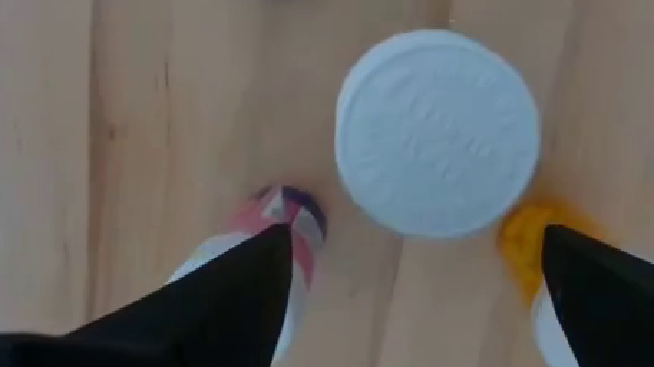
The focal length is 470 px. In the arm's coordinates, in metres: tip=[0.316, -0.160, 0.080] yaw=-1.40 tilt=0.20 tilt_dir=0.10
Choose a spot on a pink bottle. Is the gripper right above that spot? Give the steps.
Pink bottle: at (284, 211)
Spot straight below the gripper: (425, 248)
Offset right in the picture ≈ -0.047 m
Offset up in the picture ≈ -0.006 m (measured parallel to the ground, though from here the point appears above the landing spot)
Picture right, in the arm's axes = (cos(yaw), sin(yaw)) = (cos(-1.40), sin(-1.40)) = (0.170, -0.985)
Picture up, in the arm's axes = (-sin(yaw), cos(yaw)) = (0.985, 0.170)
Move = offset right × picture right + offset up × picture up = -0.047 × (0.170, -0.985) + (-0.006) × (0.985, 0.170) = (-0.014, 0.045) m
Target = tip + move = (0.316, -0.160) + (-0.014, 0.045) = (0.302, -0.115) m
Distance to move = √((-0.014)² + 0.045²) = 0.047 m
Lined up (within 0.02 m)? 0.047 ≥ 0.02, so no
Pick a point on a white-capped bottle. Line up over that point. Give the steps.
White-capped bottle: at (439, 134)
Spot straight below the gripper: (425, 248)
Offset right in the picture ≈ 0.003 m
Offset up in the picture ≈ 0.027 m
Picture right, in the arm's axes = (cos(yaw), sin(yaw)) = (cos(-1.40), sin(-1.40)) = (0.170, -0.985)
Picture up, in the arm's axes = (-sin(yaw), cos(yaw)) = (0.985, 0.170)
Move = offset right × picture right + offset up × picture up = 0.003 × (0.170, -0.985) + 0.027 × (0.985, 0.170) = (0.027, 0.002) m
Target = tip + move = (0.316, -0.160) + (0.027, 0.002) = (0.343, -0.158) m
Distance to move = √(0.027² + 0.002²) = 0.027 m
Lined up to begin with (within 0.02 m)? 0.027 ≥ 0.02, so no
